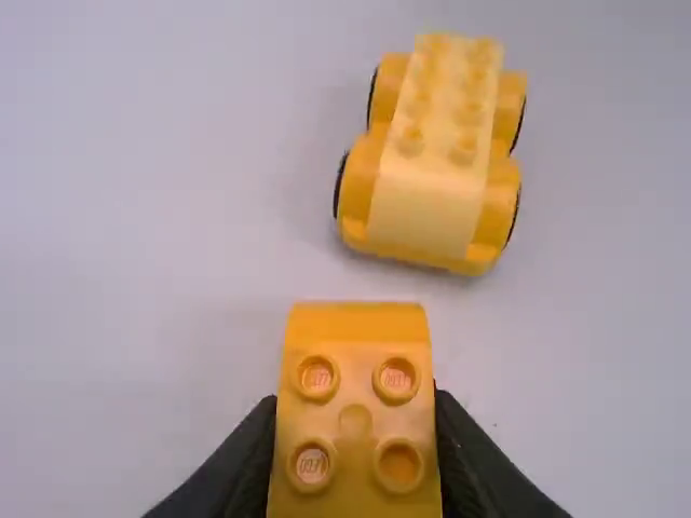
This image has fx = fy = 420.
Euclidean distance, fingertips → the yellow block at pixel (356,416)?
I estimate 0.4 inches.
